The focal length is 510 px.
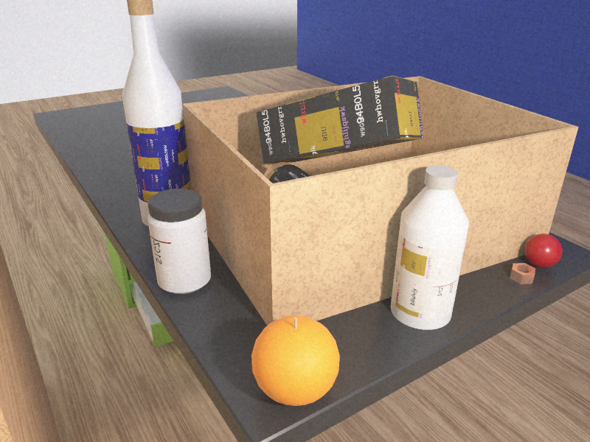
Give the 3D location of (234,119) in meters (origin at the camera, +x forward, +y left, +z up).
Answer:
(0.724, 0.087, 0.145)

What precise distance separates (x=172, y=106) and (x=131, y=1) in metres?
0.131

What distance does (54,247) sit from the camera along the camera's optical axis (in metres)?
2.248

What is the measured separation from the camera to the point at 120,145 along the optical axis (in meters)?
1.035

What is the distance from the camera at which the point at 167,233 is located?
0.546m

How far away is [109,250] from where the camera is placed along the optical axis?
201.1 centimetres

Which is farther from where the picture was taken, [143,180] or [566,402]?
[566,402]

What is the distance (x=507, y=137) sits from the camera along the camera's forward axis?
697 mm

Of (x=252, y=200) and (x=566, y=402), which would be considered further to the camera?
(x=566, y=402)

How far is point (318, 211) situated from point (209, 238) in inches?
10.29

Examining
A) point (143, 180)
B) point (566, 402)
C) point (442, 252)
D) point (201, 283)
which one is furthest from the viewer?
point (566, 402)

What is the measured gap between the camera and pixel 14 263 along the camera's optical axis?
6.994ft

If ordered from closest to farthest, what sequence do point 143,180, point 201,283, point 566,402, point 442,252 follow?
point 442,252
point 201,283
point 143,180
point 566,402

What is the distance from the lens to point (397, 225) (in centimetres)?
54.1

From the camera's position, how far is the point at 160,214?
540 mm

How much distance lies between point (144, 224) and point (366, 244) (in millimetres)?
362

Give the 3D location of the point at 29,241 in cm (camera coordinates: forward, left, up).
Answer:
(228.7, 120.1, -9.5)

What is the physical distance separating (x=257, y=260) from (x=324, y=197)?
104mm

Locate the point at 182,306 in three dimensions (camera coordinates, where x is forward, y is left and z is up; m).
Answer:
(0.572, 0.127, -0.096)

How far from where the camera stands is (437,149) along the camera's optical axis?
2.724 ft

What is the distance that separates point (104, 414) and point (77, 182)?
84.9cm

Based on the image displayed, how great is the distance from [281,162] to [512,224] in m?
0.303

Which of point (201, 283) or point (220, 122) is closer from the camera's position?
point (201, 283)
